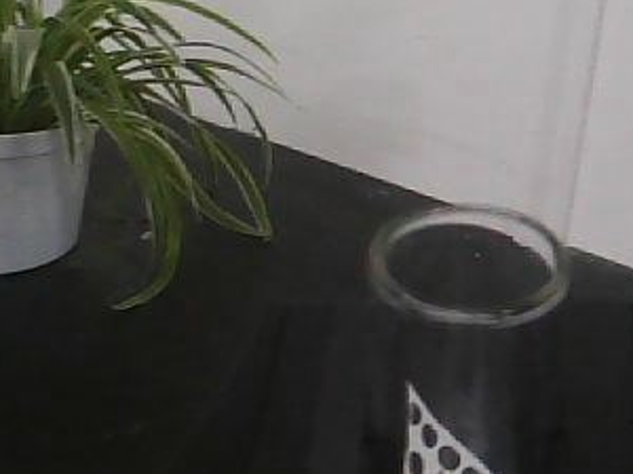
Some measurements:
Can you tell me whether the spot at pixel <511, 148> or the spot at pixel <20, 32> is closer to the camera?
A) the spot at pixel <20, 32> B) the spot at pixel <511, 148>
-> A
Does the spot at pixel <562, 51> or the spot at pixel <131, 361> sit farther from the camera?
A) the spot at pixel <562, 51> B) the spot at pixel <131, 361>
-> A
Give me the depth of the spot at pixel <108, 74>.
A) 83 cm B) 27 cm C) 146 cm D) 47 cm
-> A
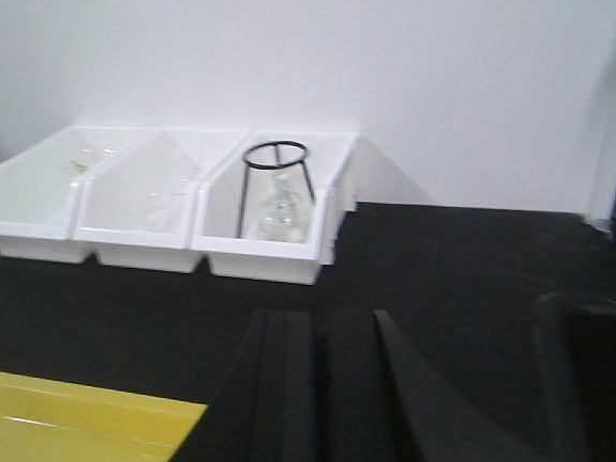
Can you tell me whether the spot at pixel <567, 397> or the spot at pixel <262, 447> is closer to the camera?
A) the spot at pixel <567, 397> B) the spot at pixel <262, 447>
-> B
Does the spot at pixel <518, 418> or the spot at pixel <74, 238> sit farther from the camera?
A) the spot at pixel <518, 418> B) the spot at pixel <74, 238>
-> B
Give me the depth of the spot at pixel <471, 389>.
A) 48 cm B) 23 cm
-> A
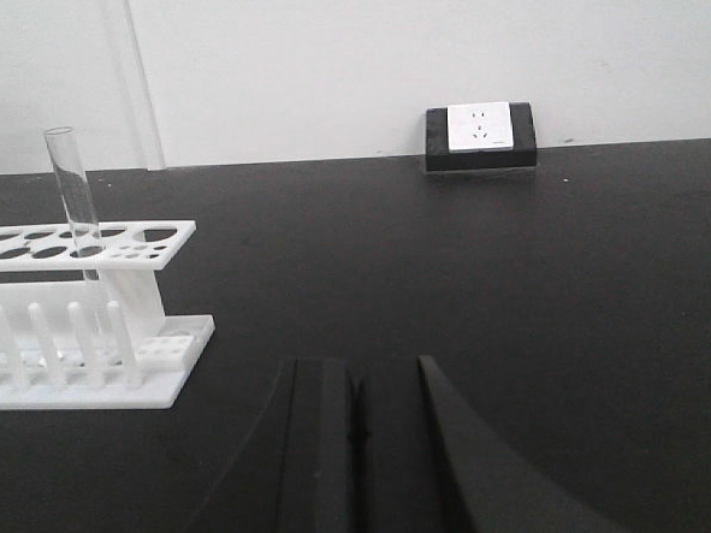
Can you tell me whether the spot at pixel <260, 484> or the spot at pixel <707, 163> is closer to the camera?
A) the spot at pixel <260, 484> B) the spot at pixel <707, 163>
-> A
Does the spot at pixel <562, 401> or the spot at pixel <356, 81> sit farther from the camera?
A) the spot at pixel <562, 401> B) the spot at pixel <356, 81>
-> B
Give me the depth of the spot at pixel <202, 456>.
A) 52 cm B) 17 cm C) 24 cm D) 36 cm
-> D
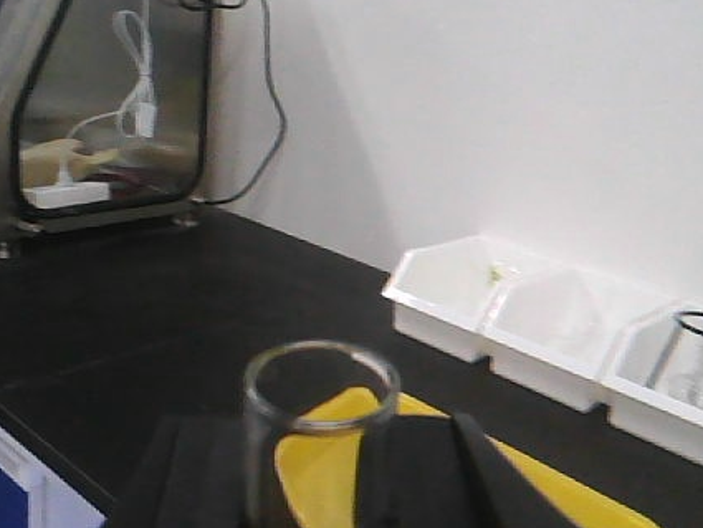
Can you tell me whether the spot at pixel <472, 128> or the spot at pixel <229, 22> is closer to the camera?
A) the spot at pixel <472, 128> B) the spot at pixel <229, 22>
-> A
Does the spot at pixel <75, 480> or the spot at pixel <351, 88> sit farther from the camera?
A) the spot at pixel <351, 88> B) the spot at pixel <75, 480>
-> A
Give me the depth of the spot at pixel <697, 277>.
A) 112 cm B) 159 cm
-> A
